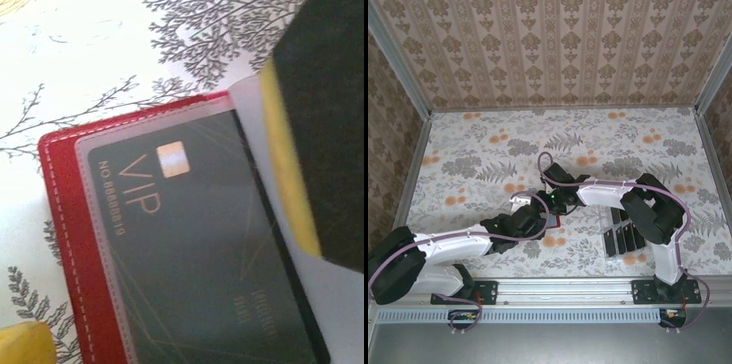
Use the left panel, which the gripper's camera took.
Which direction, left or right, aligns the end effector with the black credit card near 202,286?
Easy: left.
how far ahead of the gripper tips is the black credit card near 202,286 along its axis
2.2 cm.
